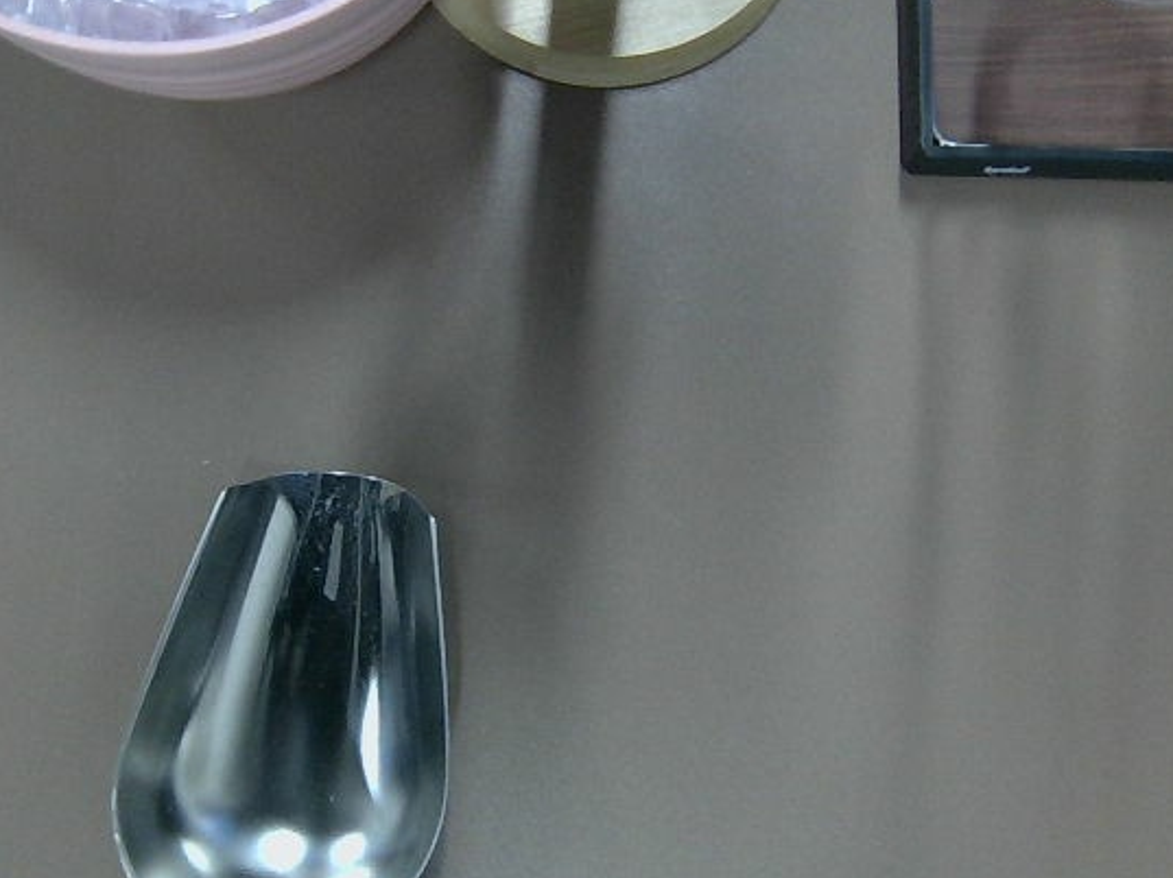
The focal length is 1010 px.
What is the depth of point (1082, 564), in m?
0.35
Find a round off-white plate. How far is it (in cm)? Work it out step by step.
Pixel: (608, 20)
Edges: (448, 20), (761, 20)
Size in pixels = 761 - 448 = 313 px
Physical size ≈ 11.1 cm
Distance = focal length * physical size / size in pixels = 1010 * 11.1 / 313 = 35.8 cm
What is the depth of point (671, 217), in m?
0.35
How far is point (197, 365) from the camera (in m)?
0.35
